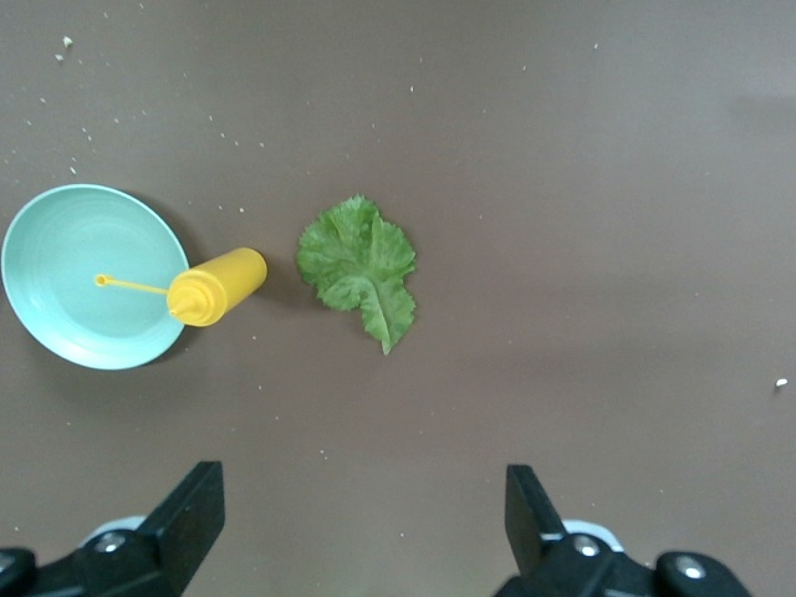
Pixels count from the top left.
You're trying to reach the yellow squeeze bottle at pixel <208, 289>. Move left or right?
Confirmed: left.
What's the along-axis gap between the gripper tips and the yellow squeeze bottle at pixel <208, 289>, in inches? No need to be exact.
Roughly 9 inches ahead of the tips.
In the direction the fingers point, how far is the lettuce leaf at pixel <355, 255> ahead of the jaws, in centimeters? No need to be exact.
About 36 centimeters, forward only.
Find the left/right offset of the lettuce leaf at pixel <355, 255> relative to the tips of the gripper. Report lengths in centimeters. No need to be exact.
Just about 4 centimeters left.
